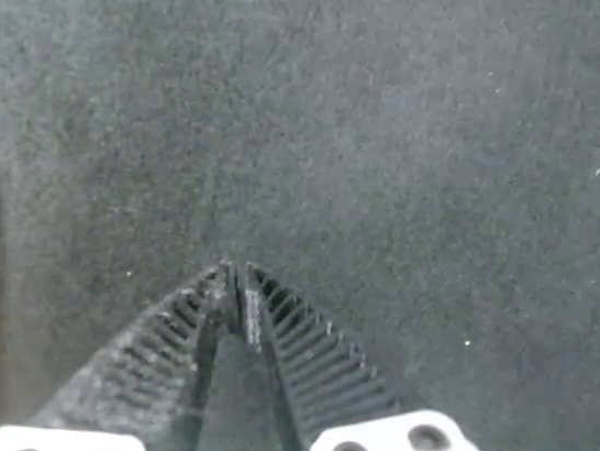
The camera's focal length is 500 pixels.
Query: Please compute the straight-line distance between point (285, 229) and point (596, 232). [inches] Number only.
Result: 3.5
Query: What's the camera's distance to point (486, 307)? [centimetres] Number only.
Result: 14.7
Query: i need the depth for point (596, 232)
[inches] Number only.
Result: 5.8
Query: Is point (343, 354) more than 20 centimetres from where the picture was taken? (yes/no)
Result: No.
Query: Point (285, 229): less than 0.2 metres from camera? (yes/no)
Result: Yes.
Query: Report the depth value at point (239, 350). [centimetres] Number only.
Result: 14.0
